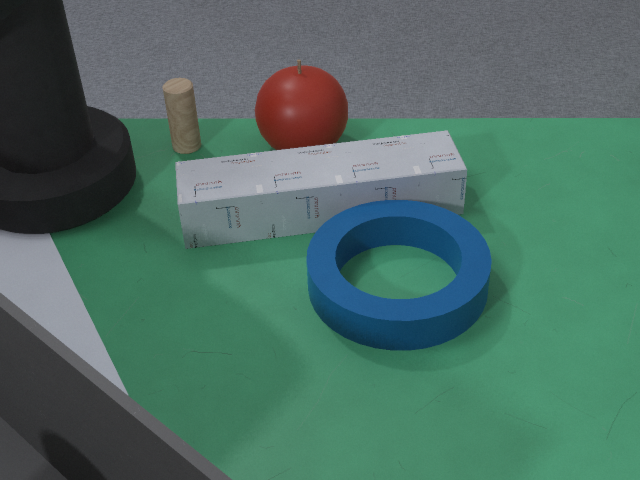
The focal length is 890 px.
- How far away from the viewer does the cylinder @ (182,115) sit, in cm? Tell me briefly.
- It's roughly 64.6cm from the lens.
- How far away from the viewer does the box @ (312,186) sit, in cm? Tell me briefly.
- It's roughly 56.8cm from the lens.
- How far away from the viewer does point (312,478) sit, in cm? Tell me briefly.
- It's roughly 44.4cm from the lens.
